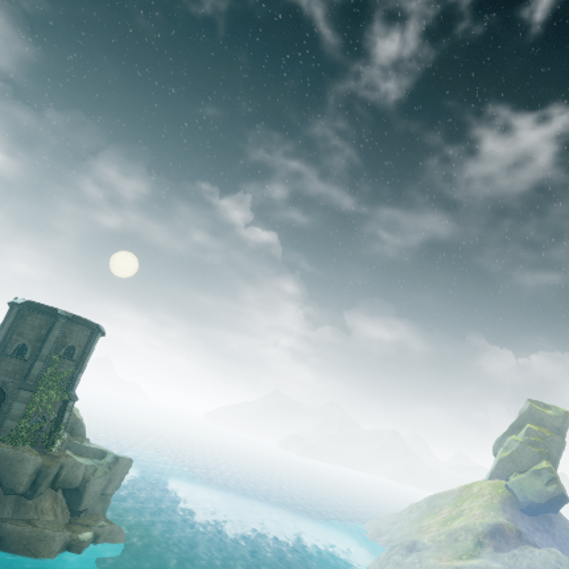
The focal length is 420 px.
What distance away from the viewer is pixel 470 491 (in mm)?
60144

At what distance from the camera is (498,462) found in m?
60.6

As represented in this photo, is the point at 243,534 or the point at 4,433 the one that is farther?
the point at 243,534

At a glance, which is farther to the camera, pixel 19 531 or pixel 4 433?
pixel 4 433

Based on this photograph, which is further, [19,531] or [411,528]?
[411,528]

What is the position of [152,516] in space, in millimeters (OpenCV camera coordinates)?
(-21858, 39847, 74192)

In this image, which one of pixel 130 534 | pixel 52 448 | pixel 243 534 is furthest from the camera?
pixel 243 534

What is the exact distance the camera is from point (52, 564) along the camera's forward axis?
1087 inches

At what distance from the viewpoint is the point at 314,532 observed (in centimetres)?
6787

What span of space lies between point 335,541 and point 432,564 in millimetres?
25818

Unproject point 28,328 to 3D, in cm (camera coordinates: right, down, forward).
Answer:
(-1861, 332, 3324)

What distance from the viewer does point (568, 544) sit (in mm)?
50233

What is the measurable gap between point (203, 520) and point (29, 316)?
170ft

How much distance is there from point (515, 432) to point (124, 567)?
5754cm

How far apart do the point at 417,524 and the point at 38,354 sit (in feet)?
177

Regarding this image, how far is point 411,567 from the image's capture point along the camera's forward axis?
38661 millimetres

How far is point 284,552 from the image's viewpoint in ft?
202

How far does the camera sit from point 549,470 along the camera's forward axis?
5531cm

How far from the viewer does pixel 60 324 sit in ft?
110

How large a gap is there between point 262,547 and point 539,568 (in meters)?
40.3

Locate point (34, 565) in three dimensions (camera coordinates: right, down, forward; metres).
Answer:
(-14.81, 17.07, 26.96)

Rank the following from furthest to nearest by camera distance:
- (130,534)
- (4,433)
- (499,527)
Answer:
1. (130,534)
2. (499,527)
3. (4,433)

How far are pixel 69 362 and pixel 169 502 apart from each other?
5577 cm
